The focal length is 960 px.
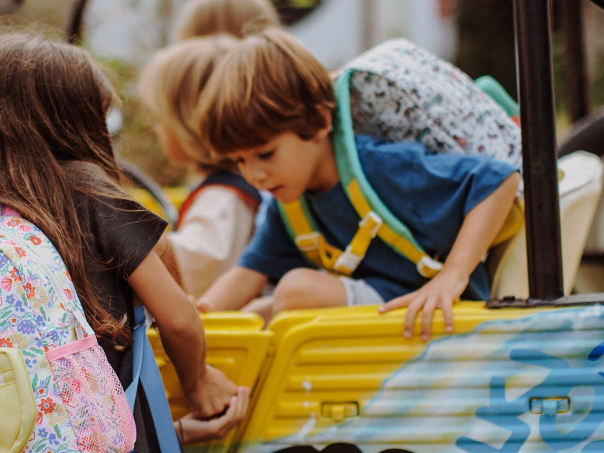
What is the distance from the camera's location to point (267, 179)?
6.71 feet

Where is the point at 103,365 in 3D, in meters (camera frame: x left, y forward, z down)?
(0.30, 1.45, 0.21)

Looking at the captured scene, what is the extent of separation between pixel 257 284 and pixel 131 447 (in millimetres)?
893

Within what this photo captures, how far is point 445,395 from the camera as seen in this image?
5.73 ft

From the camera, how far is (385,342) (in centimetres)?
177

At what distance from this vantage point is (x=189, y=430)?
177cm

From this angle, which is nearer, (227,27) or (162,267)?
(162,267)

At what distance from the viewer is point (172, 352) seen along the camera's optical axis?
5.46 feet

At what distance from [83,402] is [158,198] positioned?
1.85 m

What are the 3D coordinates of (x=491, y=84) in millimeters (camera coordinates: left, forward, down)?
(-482, 2525, -365)

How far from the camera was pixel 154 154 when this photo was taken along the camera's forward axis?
241 inches

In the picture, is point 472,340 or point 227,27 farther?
point 227,27

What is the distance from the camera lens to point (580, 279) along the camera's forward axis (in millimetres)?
2536

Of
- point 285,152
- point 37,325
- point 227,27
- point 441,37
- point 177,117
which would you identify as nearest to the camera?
point 37,325

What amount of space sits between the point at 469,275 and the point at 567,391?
0.30 meters

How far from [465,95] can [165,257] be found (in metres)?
0.89

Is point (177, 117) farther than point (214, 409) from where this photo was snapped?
Yes

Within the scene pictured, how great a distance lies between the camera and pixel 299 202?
2.17 metres

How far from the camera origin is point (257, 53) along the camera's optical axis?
6.67 ft

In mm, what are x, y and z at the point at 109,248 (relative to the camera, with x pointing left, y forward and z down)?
(313, 1540, 36)

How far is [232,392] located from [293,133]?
0.57 meters

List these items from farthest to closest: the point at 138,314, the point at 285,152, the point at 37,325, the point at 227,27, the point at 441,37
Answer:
the point at 441,37
the point at 227,27
the point at 285,152
the point at 138,314
the point at 37,325

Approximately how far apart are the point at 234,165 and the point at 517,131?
0.76 meters
